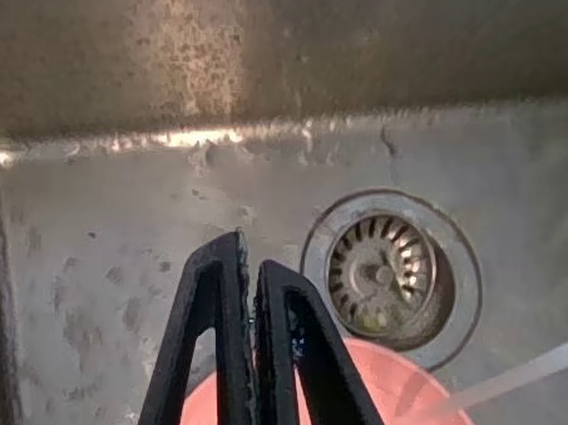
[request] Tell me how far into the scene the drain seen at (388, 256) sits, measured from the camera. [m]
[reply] Approximately 0.507 m.
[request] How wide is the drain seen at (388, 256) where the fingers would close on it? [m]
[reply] Approximately 0.114 m.
